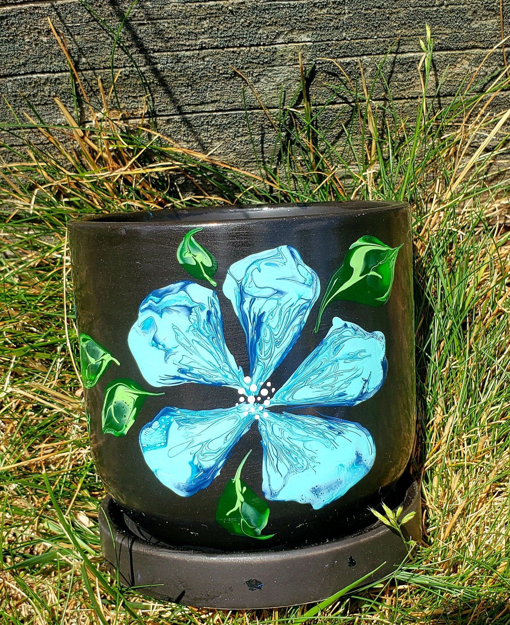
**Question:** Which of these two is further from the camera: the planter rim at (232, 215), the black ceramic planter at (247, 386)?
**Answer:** The planter rim

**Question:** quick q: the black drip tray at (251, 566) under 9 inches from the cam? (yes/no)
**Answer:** No

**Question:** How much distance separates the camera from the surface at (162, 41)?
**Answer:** 17.9 inches

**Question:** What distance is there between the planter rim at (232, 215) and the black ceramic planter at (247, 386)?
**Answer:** 4.7 inches

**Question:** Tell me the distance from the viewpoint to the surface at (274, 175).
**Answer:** 19.2 inches

